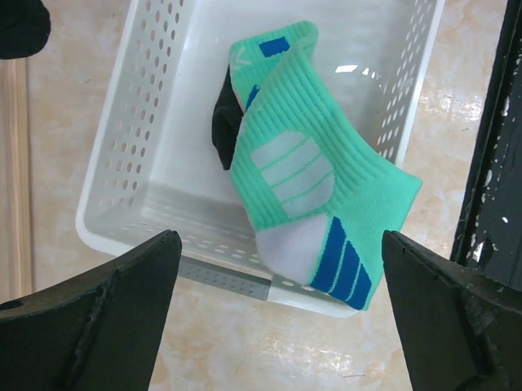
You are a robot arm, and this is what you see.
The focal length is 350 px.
**Question:** If the gripper were directly over the teal sock at (328, 195) but should be over the black sock at (227, 116), which way should it shift to correct the error, right or left?
**Answer:** left

**Question:** Suppose the black sock at (227, 116) and the teal sock at (328, 195) trade spots. Would the black sock at (227, 116) then be the one farther right in the image?
**Answer:** yes

**Question:** Suppose the photo is turned upside down. Does the teal sock at (328, 195) end up nearer the bottom than the black sock at (227, 116)?
**Answer:** no

**Question:** Should someone behind the camera, looking the same way, grab the white basket at (157, 189) with their right or left hand if they want to reach across their body?
**Answer:** right

